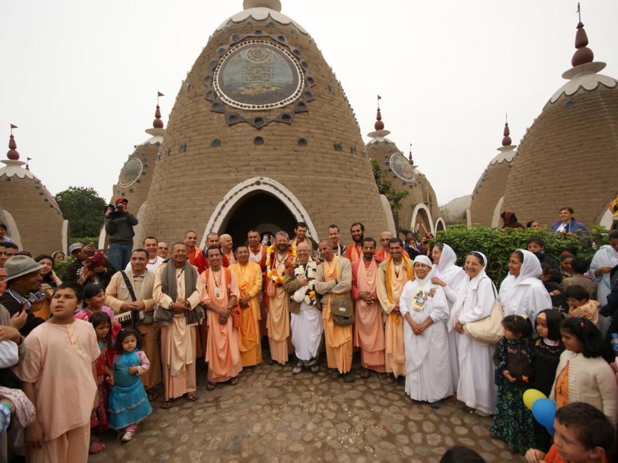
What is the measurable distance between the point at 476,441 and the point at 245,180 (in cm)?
674

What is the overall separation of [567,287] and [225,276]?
163 inches

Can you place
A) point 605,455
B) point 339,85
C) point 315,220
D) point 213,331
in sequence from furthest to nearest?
point 339,85
point 315,220
point 213,331
point 605,455

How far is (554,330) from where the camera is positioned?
8.85 ft

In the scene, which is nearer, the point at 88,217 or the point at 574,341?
the point at 574,341

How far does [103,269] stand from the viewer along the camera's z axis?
13.7 ft

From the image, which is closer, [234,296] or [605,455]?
[605,455]

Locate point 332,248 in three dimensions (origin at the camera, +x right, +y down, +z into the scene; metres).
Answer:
(0.36, 0.26, 4.91)

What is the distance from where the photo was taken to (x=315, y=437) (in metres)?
3.26

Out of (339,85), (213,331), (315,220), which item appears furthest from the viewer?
(339,85)

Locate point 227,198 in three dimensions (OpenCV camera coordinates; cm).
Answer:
(-198, -82, 787)

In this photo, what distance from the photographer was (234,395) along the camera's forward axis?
4142mm

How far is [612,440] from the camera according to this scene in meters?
1.60

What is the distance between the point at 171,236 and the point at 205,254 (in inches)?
100

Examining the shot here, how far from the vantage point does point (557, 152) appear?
961 centimetres

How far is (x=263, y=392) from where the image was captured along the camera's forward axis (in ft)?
13.7

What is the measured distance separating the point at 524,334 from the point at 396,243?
1735mm

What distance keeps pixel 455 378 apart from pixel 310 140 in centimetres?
641

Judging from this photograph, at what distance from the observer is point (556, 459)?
188cm

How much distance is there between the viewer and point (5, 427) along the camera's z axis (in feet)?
5.86

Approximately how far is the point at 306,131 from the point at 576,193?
7.97 metres

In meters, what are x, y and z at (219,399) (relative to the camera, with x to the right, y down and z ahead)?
(-1.13, 2.12, 4.08)

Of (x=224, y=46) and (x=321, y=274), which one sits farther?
(x=224, y=46)
